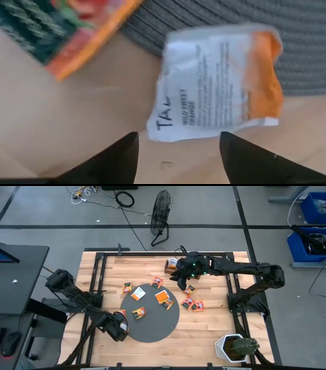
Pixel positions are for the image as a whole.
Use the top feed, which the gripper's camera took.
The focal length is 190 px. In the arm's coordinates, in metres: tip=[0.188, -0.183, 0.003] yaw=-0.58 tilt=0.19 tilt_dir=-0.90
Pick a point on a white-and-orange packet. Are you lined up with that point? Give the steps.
White-and-orange packet: at (217, 80)
Going straight down, the gripper lands at: (177, 133)
Gap right in the picture ≈ 0.021 m
Gap up in the picture ≈ 0.034 m
Picture right, in the arm's axes = (cos(yaw), sin(yaw)) = (cos(-0.58), sin(-0.58)) = (0.836, -0.548)
Picture up, in the arm's axes = (-sin(yaw), cos(yaw)) = (0.548, 0.836)
Move = gap right × picture right + gap up × picture up = 0.021 × (0.836, -0.548) + 0.034 × (0.548, 0.836) = (0.036, 0.017) m
Target = tip + move = (0.188, -0.183) + (0.036, 0.017) = (0.224, -0.166) m
Length of the move = √(0.036² + 0.017²) = 0.040 m
Lined up (within 0.02 m)? 0.040 ≥ 0.02, so no
